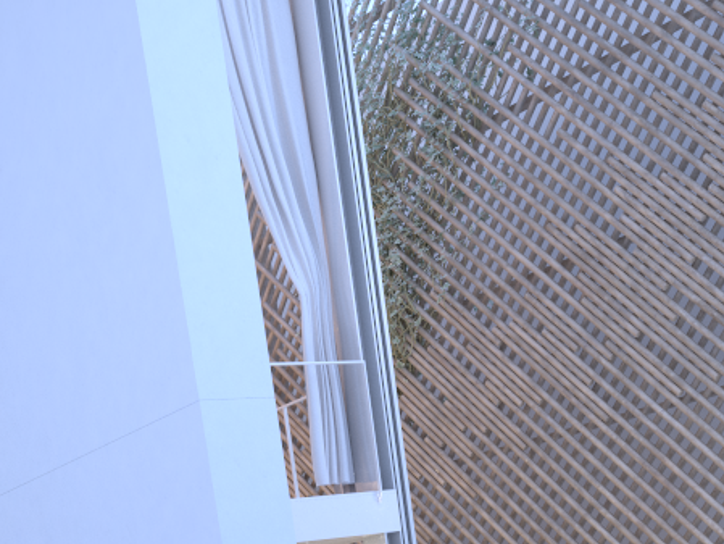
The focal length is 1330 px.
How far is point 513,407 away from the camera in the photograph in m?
7.41

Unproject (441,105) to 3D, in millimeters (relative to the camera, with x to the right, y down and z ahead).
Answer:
(396, -754, 7892)

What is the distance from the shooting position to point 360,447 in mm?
5666

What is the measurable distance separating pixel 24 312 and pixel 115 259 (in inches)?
19.9

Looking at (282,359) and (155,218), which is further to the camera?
(282,359)

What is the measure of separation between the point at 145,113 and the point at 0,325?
90 centimetres

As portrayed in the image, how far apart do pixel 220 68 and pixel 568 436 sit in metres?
4.30

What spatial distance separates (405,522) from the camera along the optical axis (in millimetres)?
5600

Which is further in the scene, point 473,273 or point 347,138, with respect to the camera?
point 473,273

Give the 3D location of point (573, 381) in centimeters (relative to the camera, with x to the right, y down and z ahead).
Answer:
(106, 51, 715)

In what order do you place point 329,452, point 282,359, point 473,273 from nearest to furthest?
1. point 329,452
2. point 473,273
3. point 282,359

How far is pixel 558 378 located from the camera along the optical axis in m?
7.22

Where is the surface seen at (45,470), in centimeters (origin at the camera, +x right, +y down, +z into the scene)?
(-81, 46, 357)

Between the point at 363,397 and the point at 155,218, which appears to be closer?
the point at 155,218

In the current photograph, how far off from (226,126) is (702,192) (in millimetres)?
3983

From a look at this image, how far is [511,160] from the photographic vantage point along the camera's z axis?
7570mm

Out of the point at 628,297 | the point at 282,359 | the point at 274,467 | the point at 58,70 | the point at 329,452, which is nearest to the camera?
the point at 274,467

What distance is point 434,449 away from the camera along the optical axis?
25.6ft

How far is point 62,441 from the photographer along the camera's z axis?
3.48 meters

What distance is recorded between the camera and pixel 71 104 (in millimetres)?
3372

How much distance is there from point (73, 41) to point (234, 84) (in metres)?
2.44

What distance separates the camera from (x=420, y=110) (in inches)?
317

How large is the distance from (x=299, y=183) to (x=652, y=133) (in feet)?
6.26
